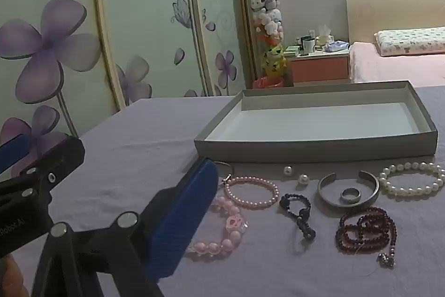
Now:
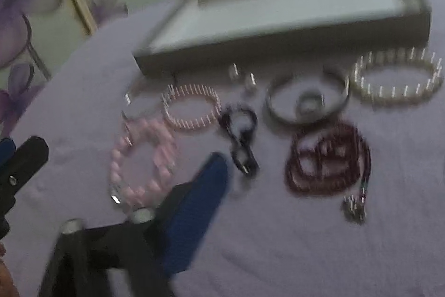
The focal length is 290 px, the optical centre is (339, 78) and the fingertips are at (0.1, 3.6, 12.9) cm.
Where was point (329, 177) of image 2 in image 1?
[368, 242]
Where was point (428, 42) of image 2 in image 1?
[435, 157]
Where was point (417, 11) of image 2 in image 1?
[427, 133]
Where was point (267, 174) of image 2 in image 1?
[322, 240]
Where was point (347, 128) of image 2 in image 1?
[379, 211]
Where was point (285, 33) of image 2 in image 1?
[330, 144]
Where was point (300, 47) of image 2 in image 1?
[340, 156]
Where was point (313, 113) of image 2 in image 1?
[354, 201]
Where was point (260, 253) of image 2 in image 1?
[320, 289]
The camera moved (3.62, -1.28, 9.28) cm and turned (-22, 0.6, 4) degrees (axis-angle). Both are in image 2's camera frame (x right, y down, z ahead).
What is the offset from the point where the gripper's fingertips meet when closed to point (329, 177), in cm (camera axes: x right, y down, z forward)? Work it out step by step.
Same point in image 1: (368, 242)
Lens distortion: too large to triangulate
Estimated depth ~ 17.2 cm
Right of the camera ~ -0.6 cm
Down from the camera ~ 6.1 cm
From the fingertips = (right, down, depth) - fingertips = (-0.6, 6.1, 17.2) - (0.1, 3.6, 12.9) = (-0.7, 2.5, 4.3) cm
Between the fingers? no
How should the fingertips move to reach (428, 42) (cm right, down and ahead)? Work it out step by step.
Same point in image 1: (435, 157)
Lens distortion: small
With the camera's turn undone = (435, 157) rotated by (22, -0.6, -4) degrees = (431, 37)
Disparity in y = 37 - 42 = -5 px, too small to triangulate
Estimated depth ~ 26.8 cm
Right of the camera ~ 8.6 cm
Down from the camera ~ -3.4 cm
From the fingertips = (right, down, depth) - fingertips = (8.6, -3.4, 26.8) - (0.1, 3.6, 12.9) = (8.5, -7.0, 13.9) cm
Between the fingers? no
